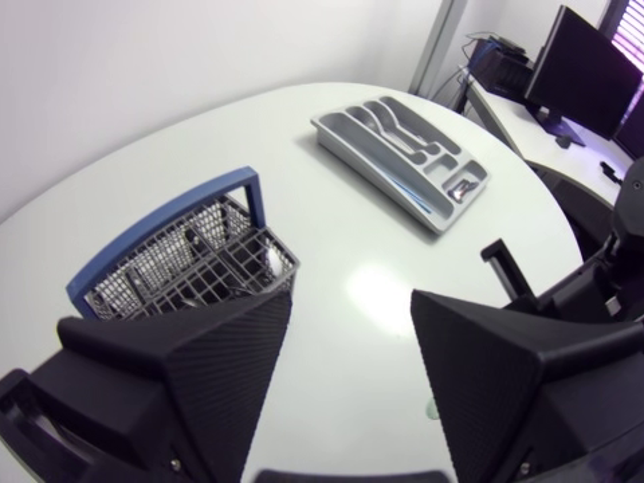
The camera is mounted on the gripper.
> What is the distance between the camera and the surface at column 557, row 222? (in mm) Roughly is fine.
about 635 millimetres
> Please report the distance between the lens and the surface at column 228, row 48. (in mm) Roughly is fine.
about 595 millimetres
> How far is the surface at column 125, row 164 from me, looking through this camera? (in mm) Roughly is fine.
about 534 millimetres
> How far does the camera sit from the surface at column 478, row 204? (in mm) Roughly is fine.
about 616 millimetres
